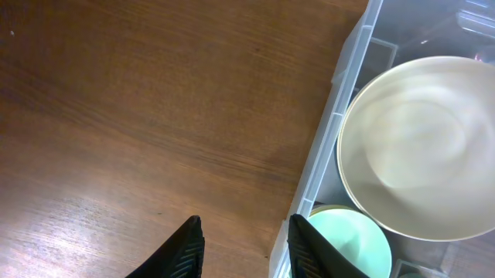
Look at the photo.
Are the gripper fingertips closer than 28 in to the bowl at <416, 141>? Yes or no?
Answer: yes
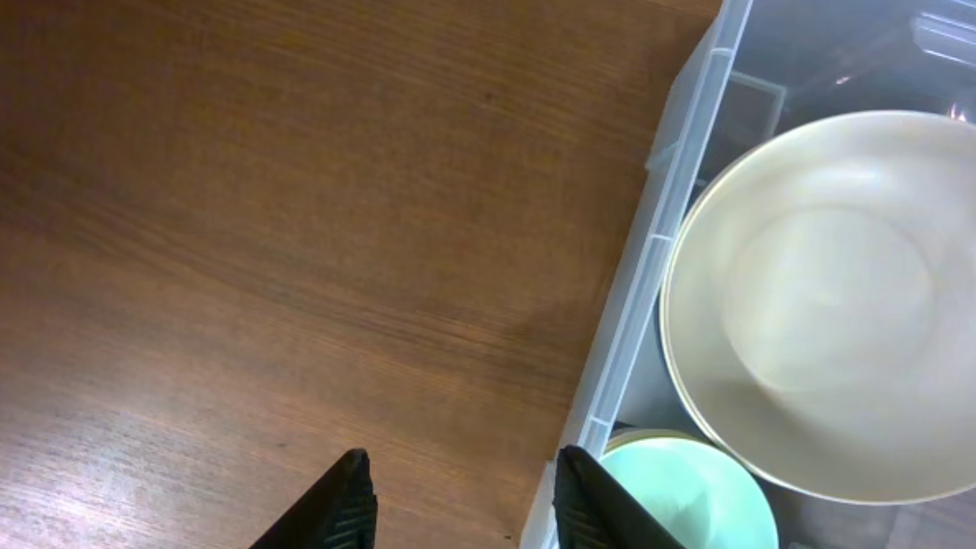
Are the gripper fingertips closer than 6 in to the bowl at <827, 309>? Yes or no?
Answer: no
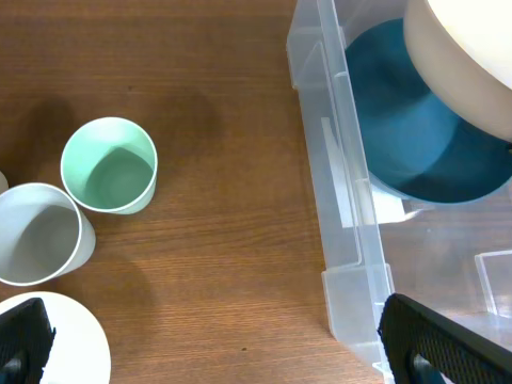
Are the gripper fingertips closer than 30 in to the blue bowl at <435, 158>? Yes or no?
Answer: yes
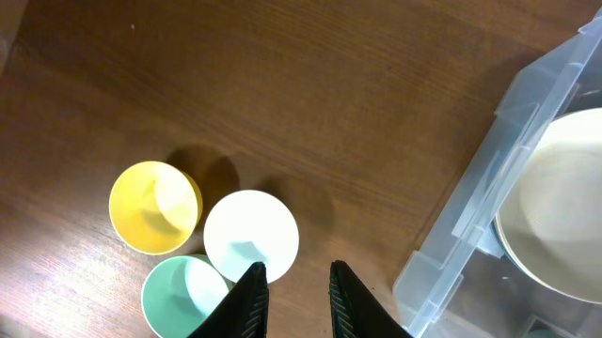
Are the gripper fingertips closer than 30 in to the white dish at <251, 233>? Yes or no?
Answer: yes
